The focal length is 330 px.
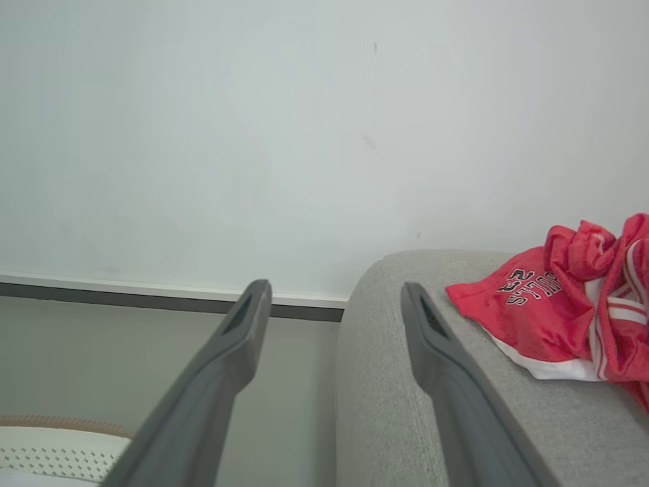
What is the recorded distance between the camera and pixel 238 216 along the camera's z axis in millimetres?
707

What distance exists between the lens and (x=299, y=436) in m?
0.552

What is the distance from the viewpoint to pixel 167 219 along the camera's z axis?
0.715 metres

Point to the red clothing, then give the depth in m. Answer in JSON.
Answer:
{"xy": [637, 318], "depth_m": 0.214}

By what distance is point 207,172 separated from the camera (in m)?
0.668

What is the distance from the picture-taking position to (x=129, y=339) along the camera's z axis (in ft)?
2.369

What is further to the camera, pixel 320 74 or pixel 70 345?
pixel 70 345

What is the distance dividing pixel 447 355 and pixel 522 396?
0.217m

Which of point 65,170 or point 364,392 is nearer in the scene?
point 364,392

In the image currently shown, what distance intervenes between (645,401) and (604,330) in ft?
0.195

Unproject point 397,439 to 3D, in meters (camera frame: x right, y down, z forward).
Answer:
(0.057, 0.156, 0.250)

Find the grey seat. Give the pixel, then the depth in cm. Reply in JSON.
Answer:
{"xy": [571, 422], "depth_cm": 21.2}

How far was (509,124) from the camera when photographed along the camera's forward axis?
0.607 meters

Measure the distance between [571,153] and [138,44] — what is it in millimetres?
797

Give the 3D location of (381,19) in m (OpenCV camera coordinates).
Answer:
(0.091, -0.356, 0.549)

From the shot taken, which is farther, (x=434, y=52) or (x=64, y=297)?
(x=64, y=297)

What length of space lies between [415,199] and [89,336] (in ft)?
2.474

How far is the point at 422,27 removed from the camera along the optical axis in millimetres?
550

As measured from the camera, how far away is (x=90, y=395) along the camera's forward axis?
0.593m
